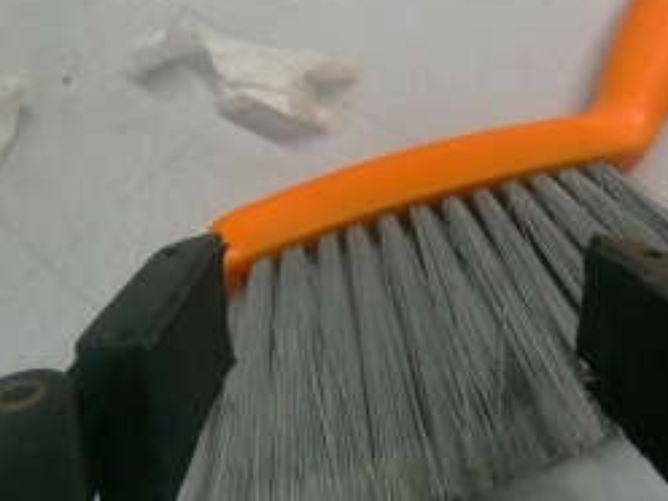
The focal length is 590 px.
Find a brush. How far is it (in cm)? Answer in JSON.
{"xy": [405, 397], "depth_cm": 12.0}
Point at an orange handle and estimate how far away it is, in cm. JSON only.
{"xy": [443, 168], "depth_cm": 14.3}
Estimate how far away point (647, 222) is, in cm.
13.0
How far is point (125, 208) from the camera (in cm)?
16.0
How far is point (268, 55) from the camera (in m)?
0.181
